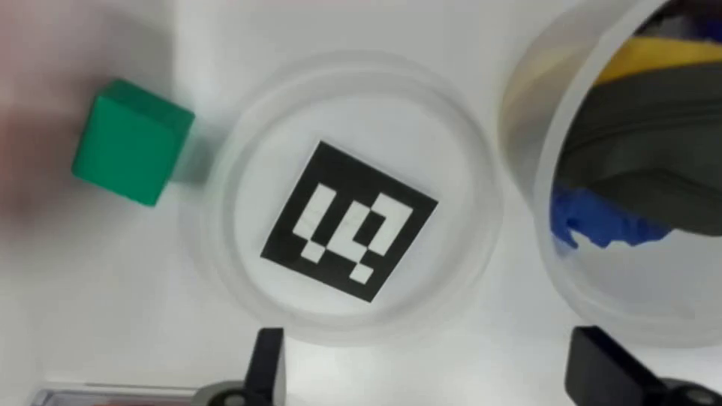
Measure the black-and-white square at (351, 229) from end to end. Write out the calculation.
Real span ≈ 5.5 cm
Edges: (289, 197), (402, 256)
Apparent span = √((402 - 289)² + (256 - 197)²) = 127 px
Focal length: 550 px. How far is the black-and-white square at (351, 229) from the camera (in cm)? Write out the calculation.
Distance = focal length × real span / apparent span = 550 × 5.5 / 127 = 23.8 cm
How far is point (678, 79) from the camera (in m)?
0.141
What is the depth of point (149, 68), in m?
0.197
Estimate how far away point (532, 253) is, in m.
0.240
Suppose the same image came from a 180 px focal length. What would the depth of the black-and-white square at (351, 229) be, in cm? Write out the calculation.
Distance = focal length × real span / apparent span = 180 × 5.5 / 127 = 7.8 cm
